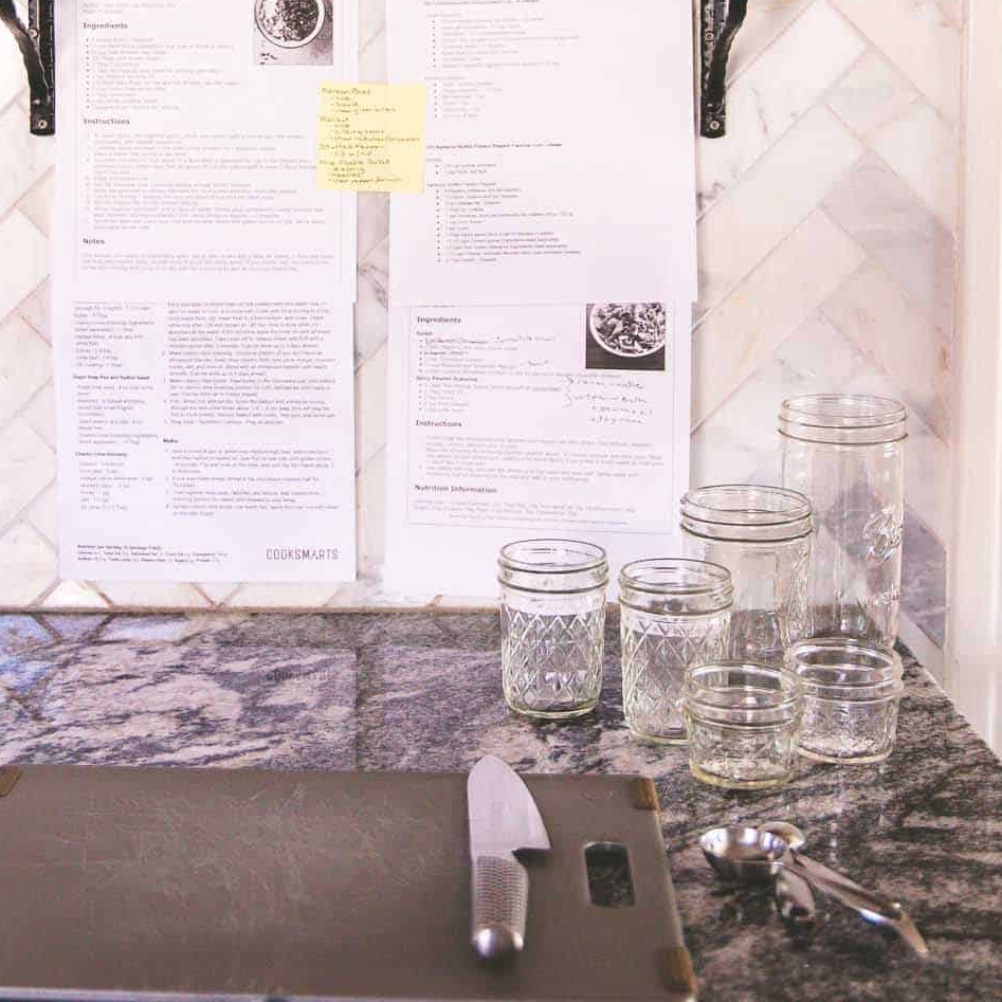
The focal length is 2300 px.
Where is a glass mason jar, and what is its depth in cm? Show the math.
Location: (849, 509)
Endpoints: (837, 396), (864, 639)
Size in the image = √((864 − 837)² + (639 − 396)²) = 244 px
Physical size ≈ 16.3 cm
Distance from the camera = focal length × physical size / size in the image = 2300 × 16.3 / 244 = 153.6 cm
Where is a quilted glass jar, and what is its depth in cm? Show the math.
Location: (551, 626)
Endpoints: (551, 540), (553, 718)
Size in the image = √((553 − 551)² + (718 − 540)²) = 178 px
Physical size ≈ 11.3 cm
Distance from the camera = focal length × physical size / size in the image = 2300 × 11.3 / 178 = 146.0 cm
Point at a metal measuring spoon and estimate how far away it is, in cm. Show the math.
Location: (780, 854)
Endpoints: (706, 833), (927, 947)
Size in the image = √((927 − 706)² + (947 − 833)²) = 249 px
Physical size ≈ 13.5 cm
Distance from the camera = focal length × physical size / size in the image = 2300 × 13.5 / 249 = 124.7 cm
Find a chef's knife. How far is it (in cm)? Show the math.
Location: (499, 856)
Endpoints: (499, 955), (501, 759)
Size in the image = √((501 − 499)² + (955 − 759)²) = 196 px
Physical size ≈ 10.7 cm
Distance from the camera = focal length × physical size / size in the image = 2300 × 10.7 / 196 = 125.6 cm
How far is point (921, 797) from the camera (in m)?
1.336
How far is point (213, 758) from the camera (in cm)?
139.5
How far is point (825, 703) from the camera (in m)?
1.381
